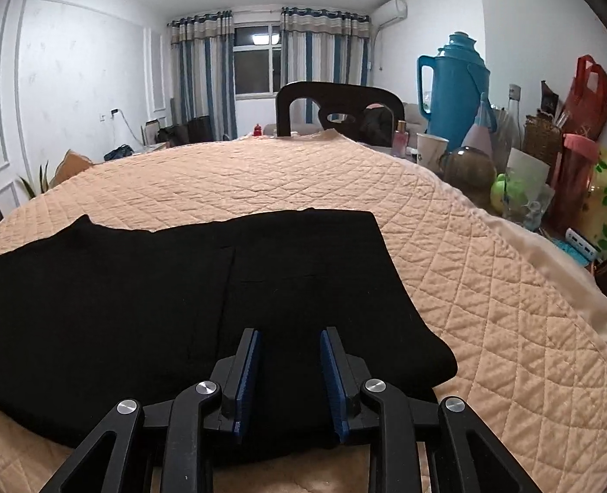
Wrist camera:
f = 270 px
20 centimeters: is the quilted cover near (290, 178) farther than that from the camera? Yes
From the camera, how far is the blue thermos near (455, 87) (cm)? Number only. 46.2
Less than 400 centimeters from the camera: is that where pixel (111, 145) is? Yes
For this image, is pixel (186, 315) less than 20 centimeters away from the camera? Yes
ok so pixel (91, 121) and pixel (214, 120), which one is further away from the camera in this shot pixel (214, 120)
How far does the camera sit from pixel (239, 427) (cm)? Number only. 6.2
How far is it from the quilted cover near (290, 178) over to the blue thermos near (455, 87) (cm)? Number only. 46.6
Out of pixel (376, 397) and pixel (368, 159), which is closer in? pixel (376, 397)
